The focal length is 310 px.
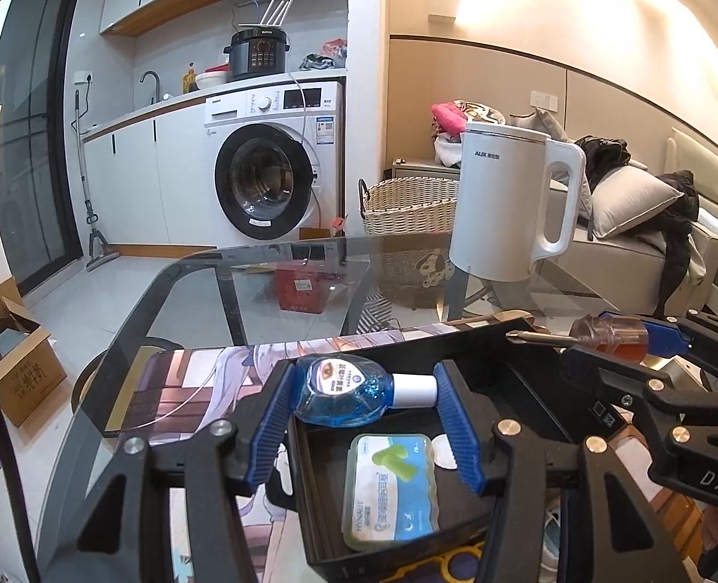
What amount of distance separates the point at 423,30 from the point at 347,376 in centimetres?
186.6

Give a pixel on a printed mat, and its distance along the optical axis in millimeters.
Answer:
[181, 395], 232 millimeters

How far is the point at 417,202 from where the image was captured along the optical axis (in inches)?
48.21

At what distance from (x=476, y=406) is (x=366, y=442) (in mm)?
118

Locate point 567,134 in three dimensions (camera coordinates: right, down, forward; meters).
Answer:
(1.190, -0.899, 1.318)

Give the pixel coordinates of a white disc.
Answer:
[443, 451]

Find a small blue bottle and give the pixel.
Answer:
(346, 393)

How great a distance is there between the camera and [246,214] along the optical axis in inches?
48.03

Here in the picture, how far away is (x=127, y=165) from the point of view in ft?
4.325

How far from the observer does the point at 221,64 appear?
1.397 m

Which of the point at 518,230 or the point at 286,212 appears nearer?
the point at 518,230

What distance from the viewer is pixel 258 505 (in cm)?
15.6

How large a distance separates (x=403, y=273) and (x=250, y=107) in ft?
3.403

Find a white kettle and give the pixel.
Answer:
(510, 203)

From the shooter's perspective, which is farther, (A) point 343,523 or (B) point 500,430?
(A) point 343,523

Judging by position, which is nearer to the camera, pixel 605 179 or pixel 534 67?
pixel 605 179

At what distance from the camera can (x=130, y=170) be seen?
1.336 metres

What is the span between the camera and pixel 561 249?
1.210 feet

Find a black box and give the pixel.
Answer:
[530, 384]

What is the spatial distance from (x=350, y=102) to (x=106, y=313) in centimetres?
142.7

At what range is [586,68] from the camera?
3.579ft

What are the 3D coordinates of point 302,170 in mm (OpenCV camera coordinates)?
(-208, -436, 1056)

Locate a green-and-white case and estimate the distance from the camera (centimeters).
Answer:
[390, 489], 15.3 centimeters
